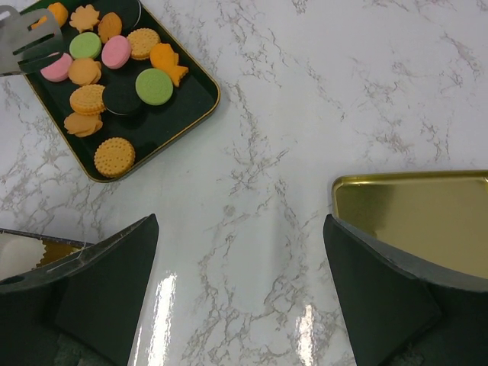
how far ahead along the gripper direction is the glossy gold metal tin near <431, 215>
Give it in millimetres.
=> 91 mm
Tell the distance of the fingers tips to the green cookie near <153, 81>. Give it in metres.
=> 0.277 m
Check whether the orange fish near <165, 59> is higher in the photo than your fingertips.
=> Yes
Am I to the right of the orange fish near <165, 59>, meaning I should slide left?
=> Yes
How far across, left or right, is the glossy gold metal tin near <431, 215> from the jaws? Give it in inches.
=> Right by 7.8 in
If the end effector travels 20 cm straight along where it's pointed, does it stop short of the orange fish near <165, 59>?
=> Yes
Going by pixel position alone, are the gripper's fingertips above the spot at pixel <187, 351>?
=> Yes
